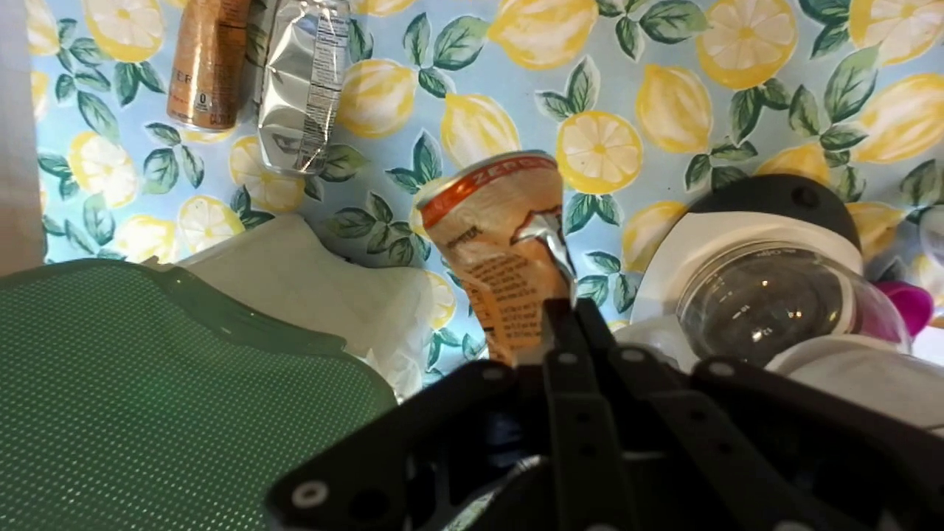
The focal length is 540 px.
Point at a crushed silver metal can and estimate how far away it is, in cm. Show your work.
Position in the image: (306, 63)
Edge pixels: (263, 77), (340, 90)
Apparent span = sqrt((340 - 263)**2 + (90 - 77)**2) = 78 px
True span ~ 6.4 cm
Distance from the camera = focal length * true span / apparent span = 540 * 6.4 / 78 = 44.3 cm
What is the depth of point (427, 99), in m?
0.50
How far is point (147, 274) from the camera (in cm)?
30.9
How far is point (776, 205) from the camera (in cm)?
46.0
